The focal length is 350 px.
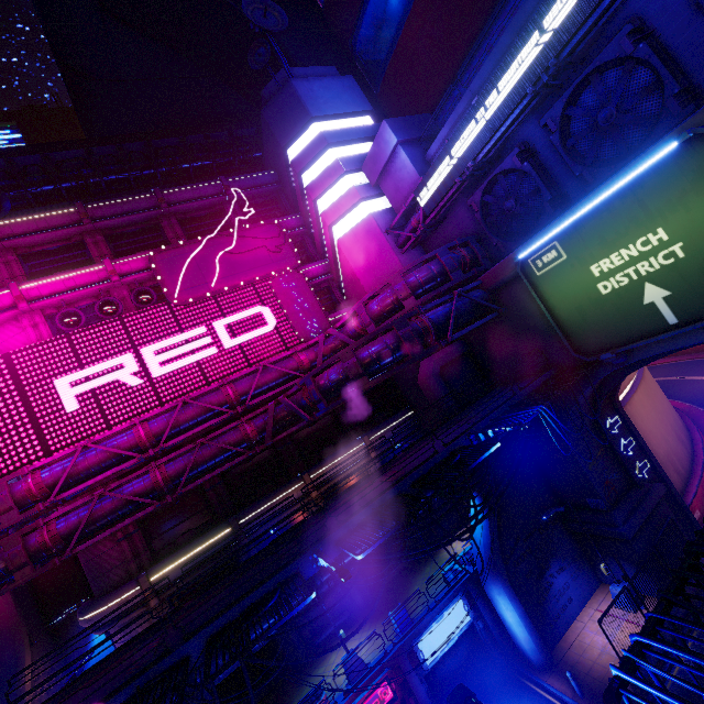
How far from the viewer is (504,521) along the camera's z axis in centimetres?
1966

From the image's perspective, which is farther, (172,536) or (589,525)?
(172,536)

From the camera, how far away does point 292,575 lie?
1097 cm

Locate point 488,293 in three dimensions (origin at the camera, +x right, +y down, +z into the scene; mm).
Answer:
(7410, -3184, 19047)

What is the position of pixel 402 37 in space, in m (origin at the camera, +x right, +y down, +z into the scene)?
(3.91, -24.51, 27.47)

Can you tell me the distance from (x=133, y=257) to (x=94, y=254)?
2.78m

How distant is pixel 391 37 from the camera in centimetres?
2852

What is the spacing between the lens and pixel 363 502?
13.8m

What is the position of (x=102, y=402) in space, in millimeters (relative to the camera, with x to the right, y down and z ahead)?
(-14322, 2877, 20234)

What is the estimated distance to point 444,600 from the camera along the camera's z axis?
18828 millimetres

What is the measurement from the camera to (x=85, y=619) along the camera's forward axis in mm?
18812

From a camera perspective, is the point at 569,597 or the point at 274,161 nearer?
the point at 569,597

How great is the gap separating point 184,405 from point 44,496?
24.3 ft

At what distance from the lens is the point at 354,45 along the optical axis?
3183 centimetres

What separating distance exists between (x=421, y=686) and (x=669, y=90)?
2707 cm

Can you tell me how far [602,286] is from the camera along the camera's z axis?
14070 mm

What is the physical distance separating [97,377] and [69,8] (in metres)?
45.9

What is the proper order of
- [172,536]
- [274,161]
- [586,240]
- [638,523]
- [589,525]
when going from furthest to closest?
[274,161], [172,536], [589,525], [638,523], [586,240]

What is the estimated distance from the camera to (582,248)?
14.1 m

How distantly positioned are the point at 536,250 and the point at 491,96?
23.9ft

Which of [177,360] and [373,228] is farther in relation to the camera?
[373,228]

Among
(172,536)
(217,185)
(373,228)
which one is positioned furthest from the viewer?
(217,185)

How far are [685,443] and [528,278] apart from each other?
20039 millimetres
